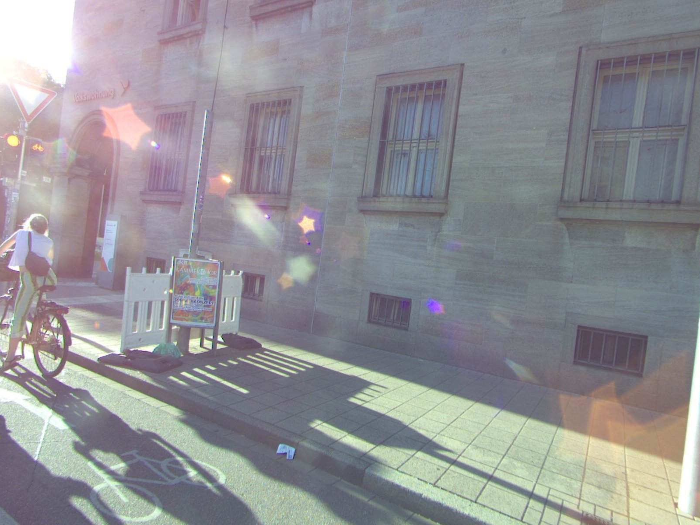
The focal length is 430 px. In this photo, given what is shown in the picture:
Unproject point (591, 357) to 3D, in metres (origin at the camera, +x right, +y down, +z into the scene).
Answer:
(3.36, 1.28, 5.98)

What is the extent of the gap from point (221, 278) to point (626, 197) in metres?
5.74

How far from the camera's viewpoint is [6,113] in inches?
1387

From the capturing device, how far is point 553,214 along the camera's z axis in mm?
6307

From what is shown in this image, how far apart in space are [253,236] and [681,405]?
7.75 m

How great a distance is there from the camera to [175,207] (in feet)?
35.5

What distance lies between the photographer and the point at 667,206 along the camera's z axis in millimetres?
5489

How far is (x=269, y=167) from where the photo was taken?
9.21 metres

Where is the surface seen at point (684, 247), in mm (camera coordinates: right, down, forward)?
(4229, -183, 5464)

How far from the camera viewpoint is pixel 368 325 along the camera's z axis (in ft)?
25.3

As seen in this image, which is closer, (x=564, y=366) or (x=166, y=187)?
(x=564, y=366)

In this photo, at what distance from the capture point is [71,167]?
13597 mm

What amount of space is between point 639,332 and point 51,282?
7.22 m

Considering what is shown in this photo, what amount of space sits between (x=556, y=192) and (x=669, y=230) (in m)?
1.46

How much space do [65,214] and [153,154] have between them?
4.68m

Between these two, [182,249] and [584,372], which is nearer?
[584,372]

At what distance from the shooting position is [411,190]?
7.84m

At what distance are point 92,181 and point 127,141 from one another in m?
3.28

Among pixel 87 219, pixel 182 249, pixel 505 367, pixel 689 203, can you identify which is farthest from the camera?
pixel 87 219

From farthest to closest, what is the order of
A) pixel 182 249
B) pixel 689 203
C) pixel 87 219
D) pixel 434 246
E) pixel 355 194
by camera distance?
pixel 87 219 > pixel 182 249 > pixel 355 194 > pixel 434 246 > pixel 689 203

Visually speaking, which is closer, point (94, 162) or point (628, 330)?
point (628, 330)

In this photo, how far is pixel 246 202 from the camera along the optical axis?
369 inches

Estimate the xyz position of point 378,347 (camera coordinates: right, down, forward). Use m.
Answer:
(0.50, 1.44, 7.58)
